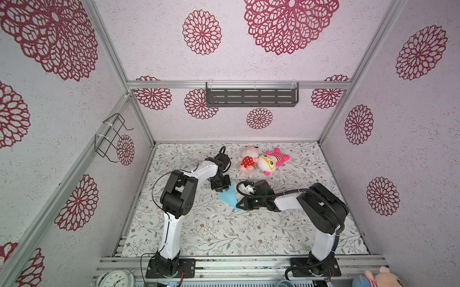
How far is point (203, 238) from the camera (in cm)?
83.4
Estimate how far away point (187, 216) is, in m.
0.905
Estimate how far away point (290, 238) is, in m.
0.840
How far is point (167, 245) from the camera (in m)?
0.621
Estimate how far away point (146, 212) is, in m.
0.918
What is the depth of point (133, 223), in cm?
88.4
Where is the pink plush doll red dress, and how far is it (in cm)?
(250, 155), 108.2 cm
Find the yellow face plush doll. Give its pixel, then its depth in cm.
(267, 162), 102.5 cm
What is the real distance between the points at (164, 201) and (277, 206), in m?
0.430
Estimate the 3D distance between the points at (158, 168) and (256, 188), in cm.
63.4
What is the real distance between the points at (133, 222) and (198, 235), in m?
0.337
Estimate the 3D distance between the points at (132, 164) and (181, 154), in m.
0.293
